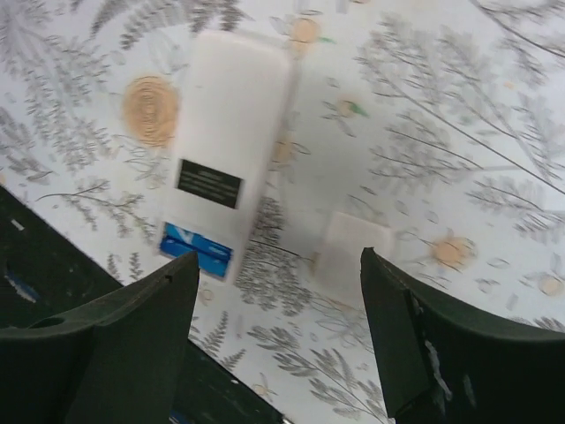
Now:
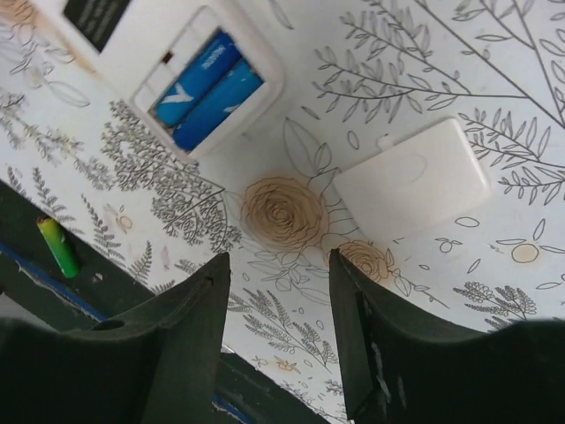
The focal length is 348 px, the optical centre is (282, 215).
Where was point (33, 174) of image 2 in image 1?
[130, 259]
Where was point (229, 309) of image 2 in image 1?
[295, 374]
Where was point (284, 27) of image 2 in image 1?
[347, 136]
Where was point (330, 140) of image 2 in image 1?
[383, 208]
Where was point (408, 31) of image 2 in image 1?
[431, 133]
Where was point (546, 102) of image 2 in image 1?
[532, 169]
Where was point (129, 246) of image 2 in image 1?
[206, 318]
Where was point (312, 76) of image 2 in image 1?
[368, 165]
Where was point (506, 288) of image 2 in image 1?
[542, 319]
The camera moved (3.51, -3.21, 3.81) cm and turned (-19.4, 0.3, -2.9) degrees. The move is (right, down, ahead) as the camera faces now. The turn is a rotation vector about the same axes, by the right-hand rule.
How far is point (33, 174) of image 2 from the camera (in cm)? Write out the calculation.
In image 1: (130, 259)
Lens distortion: small
With the camera's turn undone = (130, 259) rotated by (19.4, -0.3, 2.9) degrees = (126, 132)
Disparity in x = 126 - 33 = 93 px
Pixels from centre = 126 - 282 = -156 px
Depth = (focal length * move right - pixels from centre * move ahead) / disparity = (348 * 3.51 - (-156) * 3.81) / 93 = (1221.48 - (-594.36)) / 93 = 1815.84 / 93 = 19.5 cm
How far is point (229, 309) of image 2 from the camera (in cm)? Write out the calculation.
In image 1: (295, 374)
Lens distortion: small
With the camera's turn undone = (295, 374) rotated by (19.4, -0.3, 2.9) degrees = (288, 247)
Disparity in y = 247 - 309 = -62 px
Pixels from centre = 247 - 215 = 32 px
Depth = (focal length * move down - pixels from centre * move ahead) / disparity = (348 * (-3.21) - 32 * 3.81) / (-62) = (-1117.08 - 121.92) / (-62) = -1239 / (-62) = 20.0 cm
